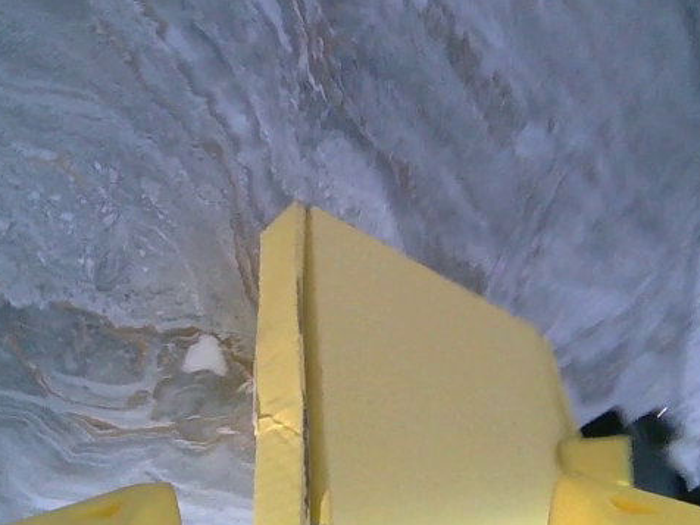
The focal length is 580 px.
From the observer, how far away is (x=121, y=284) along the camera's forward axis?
0.23 meters

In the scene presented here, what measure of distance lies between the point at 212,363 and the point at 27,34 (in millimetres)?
146

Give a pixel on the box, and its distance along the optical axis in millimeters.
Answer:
[419, 440], 222 millimeters

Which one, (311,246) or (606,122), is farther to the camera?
(606,122)

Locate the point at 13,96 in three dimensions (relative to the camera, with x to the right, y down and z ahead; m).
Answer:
(-0.117, -0.058, 0.204)

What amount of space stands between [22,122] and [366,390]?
0.512ft

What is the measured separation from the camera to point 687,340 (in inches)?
26.02

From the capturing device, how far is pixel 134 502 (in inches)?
3.13

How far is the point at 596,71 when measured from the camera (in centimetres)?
48.4

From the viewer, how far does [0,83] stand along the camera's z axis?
201 millimetres

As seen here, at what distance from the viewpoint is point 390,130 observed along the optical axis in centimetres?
32.7

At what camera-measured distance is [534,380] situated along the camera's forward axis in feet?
1.05

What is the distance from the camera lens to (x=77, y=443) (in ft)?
0.72

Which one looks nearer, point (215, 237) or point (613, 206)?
point (215, 237)

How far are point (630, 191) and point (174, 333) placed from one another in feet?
1.49

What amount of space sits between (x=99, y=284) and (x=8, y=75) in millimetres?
79

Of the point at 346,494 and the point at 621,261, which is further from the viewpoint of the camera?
the point at 621,261

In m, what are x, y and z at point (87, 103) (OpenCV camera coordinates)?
(-0.099, -0.060, 0.220)
